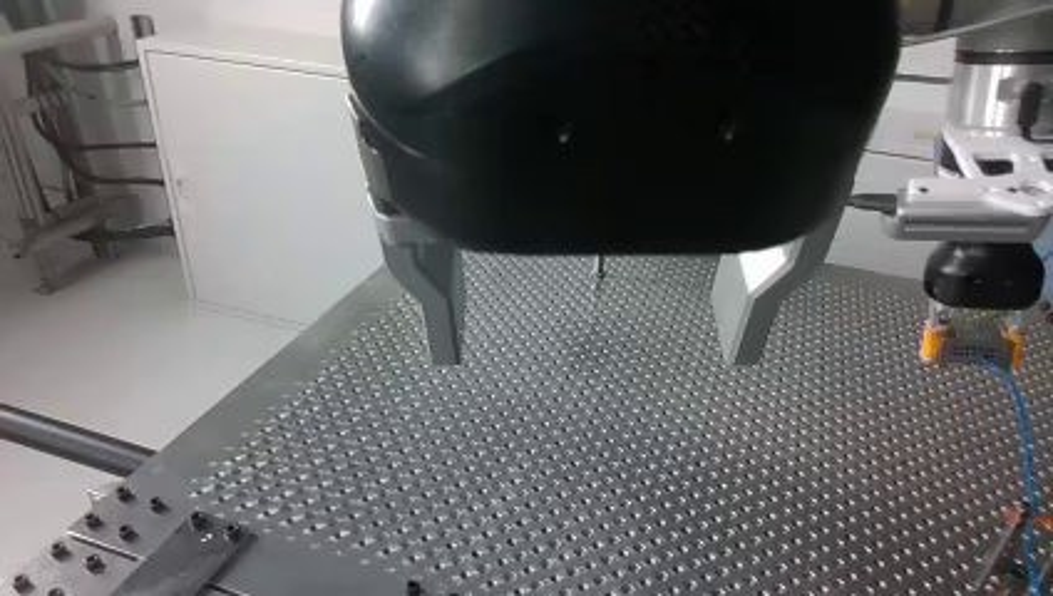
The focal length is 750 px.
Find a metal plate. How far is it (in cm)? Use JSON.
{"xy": [594, 465], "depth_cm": 63.5}
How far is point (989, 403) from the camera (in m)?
0.75
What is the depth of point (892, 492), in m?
0.63
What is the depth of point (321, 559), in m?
0.53
